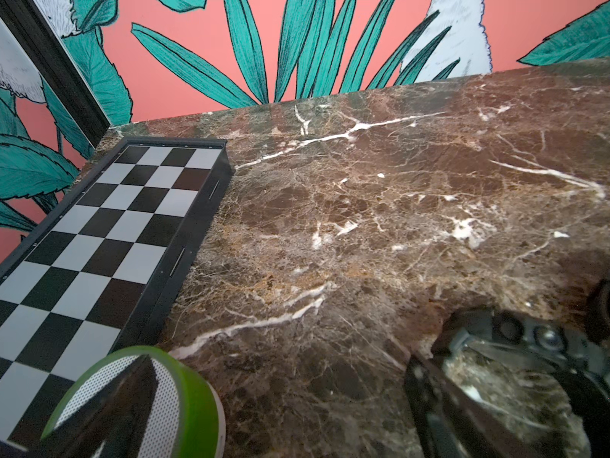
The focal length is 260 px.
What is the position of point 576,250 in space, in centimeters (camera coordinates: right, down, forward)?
(19.3, 1.4, 20.7)

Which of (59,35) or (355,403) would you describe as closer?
(355,403)

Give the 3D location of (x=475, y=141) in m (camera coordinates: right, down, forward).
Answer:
(0.177, -0.086, 0.289)

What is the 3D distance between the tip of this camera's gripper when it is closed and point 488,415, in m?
0.061

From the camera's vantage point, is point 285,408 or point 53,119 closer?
point 285,408

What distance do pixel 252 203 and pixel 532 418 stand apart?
0.229m

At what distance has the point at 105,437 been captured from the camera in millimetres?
66

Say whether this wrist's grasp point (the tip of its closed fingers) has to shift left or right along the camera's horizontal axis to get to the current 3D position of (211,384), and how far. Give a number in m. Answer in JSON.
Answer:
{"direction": "left", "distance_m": 0.049}

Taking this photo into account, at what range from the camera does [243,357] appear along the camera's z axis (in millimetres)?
166

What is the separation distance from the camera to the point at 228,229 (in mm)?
232

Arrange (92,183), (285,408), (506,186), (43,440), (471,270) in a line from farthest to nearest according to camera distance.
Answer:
(506,186)
(92,183)
(471,270)
(285,408)
(43,440)

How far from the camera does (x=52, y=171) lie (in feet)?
1.023

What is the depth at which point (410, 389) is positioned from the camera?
0.099 m

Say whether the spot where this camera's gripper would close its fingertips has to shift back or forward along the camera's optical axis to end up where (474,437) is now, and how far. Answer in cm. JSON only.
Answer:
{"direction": "back", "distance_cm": 2.7}

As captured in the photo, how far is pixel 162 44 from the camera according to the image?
12.74 inches

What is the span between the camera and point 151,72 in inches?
13.50

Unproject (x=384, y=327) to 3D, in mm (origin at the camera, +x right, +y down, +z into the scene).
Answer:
(50, 60, 176)

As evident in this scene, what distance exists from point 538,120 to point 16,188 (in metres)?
0.596

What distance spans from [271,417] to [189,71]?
0.403 metres

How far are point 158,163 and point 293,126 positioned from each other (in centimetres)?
17.0

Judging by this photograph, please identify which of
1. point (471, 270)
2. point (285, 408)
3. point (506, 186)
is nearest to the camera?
point (285, 408)

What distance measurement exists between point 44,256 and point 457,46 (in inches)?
21.28

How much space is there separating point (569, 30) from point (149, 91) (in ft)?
2.014

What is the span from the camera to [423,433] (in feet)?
0.298

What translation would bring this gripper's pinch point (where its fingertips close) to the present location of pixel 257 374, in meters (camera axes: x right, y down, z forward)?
(-0.021, 0.037, 0.065)

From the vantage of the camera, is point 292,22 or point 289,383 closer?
point 289,383

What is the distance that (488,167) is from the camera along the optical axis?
0.265 meters
